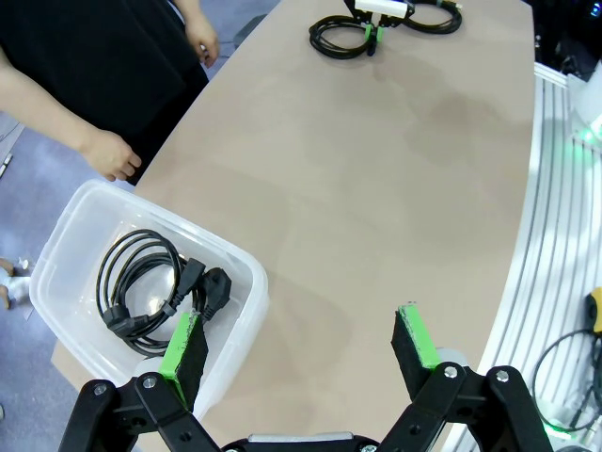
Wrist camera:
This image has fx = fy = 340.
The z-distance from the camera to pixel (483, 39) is 56.0 cm.
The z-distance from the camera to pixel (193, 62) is 74.1 cm.
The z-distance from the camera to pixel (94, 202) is 44.2 cm.
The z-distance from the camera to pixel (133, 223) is 49.8 cm.
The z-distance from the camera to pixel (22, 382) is 139.3 cm.
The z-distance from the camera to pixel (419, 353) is 10.6 cm.
